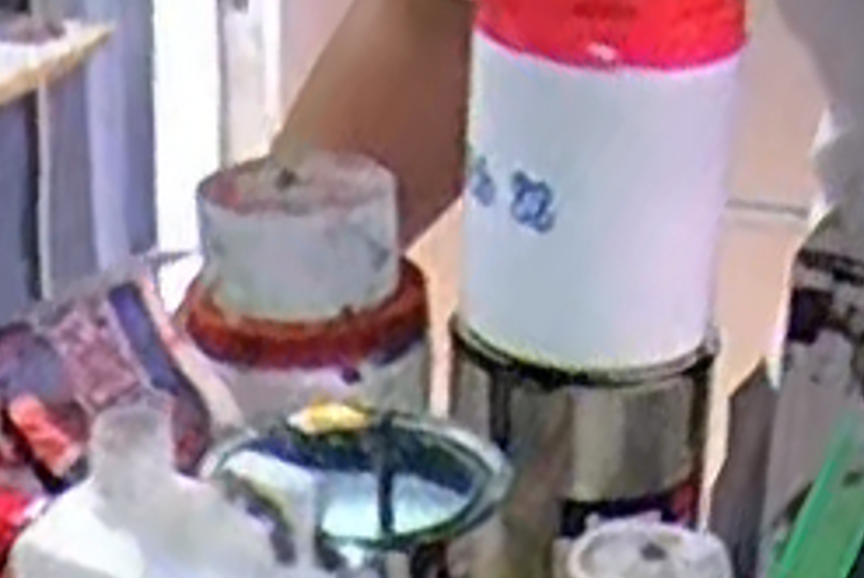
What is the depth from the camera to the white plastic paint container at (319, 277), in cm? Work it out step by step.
Edges: (181, 308), (427, 307)
True size across the view: about 10.1 cm
Size in the image = sqrt((427 - 181)^2 + (308 - 307)^2) = 246 px
Focal length: about 2080 px
Depth = focal length * true size / size in the image = 2080 * 10.1 / 246 = 85.4 cm
